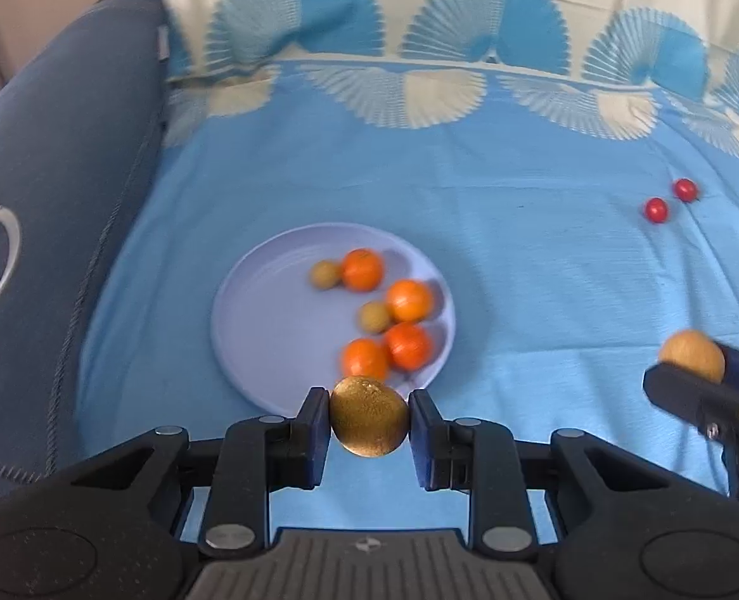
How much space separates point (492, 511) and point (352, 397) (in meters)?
0.07

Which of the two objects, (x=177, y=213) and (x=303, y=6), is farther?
(x=303, y=6)

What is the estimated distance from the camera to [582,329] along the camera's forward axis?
0.39 metres

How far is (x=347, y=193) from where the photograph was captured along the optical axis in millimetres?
484

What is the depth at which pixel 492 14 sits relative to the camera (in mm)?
576

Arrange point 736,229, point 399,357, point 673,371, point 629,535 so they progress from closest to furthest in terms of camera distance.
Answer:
point 629,535
point 673,371
point 399,357
point 736,229

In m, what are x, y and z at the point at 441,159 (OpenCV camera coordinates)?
(0.082, -0.161, 0.520)

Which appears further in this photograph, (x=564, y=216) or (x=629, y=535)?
(x=564, y=216)

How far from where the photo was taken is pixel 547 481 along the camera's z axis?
0.301 ft

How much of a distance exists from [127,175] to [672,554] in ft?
1.73

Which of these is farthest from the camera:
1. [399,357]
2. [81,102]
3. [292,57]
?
[292,57]

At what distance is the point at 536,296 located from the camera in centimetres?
41.2

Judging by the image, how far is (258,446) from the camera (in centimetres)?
9.0

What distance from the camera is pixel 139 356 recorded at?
36.7 centimetres

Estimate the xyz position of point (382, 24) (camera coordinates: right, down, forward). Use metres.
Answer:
(0.018, -0.384, 0.578)

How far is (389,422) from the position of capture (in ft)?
0.42

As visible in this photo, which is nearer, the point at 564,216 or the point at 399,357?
the point at 399,357

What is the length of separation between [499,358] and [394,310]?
95 millimetres

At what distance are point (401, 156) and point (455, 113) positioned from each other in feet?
0.40

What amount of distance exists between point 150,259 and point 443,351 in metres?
0.29

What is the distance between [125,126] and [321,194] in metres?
0.23

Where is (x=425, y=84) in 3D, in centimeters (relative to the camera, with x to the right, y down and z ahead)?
(7.5, -28.9, 58.4)

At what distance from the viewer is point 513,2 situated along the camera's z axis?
1.848ft
